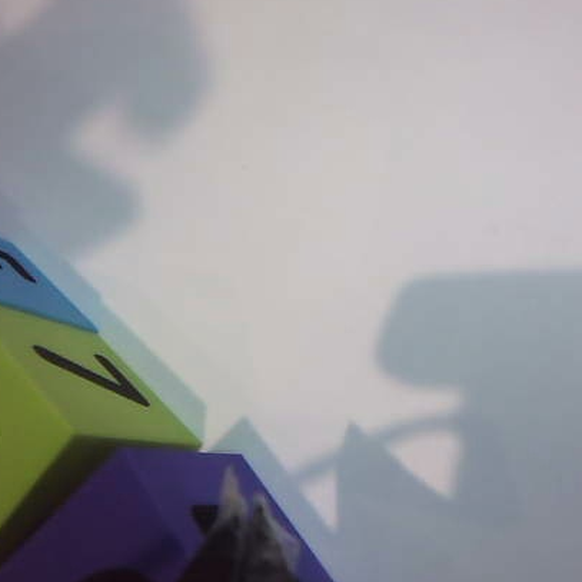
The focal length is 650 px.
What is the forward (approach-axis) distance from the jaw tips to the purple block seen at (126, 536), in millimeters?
About 10 millimeters.

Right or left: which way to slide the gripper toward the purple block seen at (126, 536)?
Going by the photo, left.

